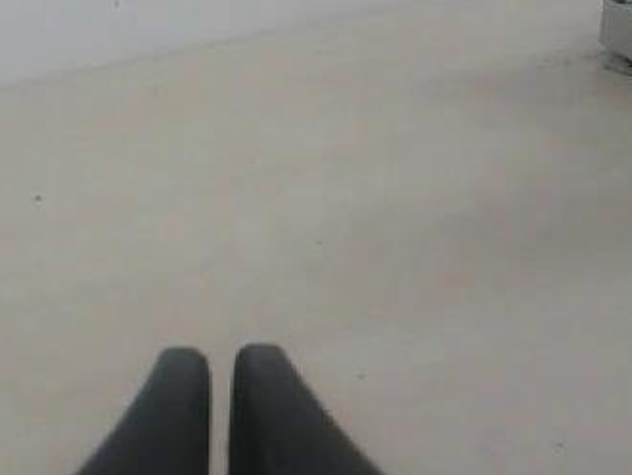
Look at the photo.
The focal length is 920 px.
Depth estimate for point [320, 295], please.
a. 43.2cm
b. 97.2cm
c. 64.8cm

a.

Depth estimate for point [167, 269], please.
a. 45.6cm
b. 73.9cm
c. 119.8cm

a.

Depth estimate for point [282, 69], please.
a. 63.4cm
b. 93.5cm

a.

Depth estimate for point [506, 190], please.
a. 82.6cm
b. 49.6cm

b.

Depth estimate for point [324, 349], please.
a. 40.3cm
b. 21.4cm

a.

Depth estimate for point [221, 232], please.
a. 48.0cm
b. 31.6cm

a.

